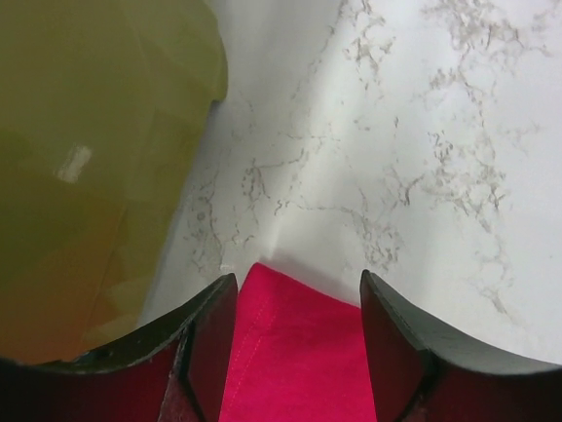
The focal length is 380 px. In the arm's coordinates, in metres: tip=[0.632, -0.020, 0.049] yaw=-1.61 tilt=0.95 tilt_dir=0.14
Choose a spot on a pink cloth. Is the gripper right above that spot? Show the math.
Pink cloth: pixel (299, 403)
Spot straight below the gripper: (313, 277)
Error right in the picture: about -0.008 m
Error up in the picture: about -0.058 m
Picture right, in the arm's axes = (cos(yaw), sin(yaw)) = (cos(-1.61), sin(-1.61)) = (-0.039, -0.999)
Picture up, in the arm's axes = (-sin(yaw), cos(yaw)) = (0.999, -0.039)
Move = error right * picture right + error up * picture up = -0.008 * (-0.039, -0.999) + (-0.058) * (0.999, -0.039) = (-0.058, 0.010) m
New position = tip + move = (0.632, -0.020) + (-0.058, 0.010) = (0.574, -0.010) m
Length of the move = sqrt((-0.058)^2 + 0.010^2) = 0.059 m
Lined up (within 0.02 m)? 0.059 >= 0.02, so no
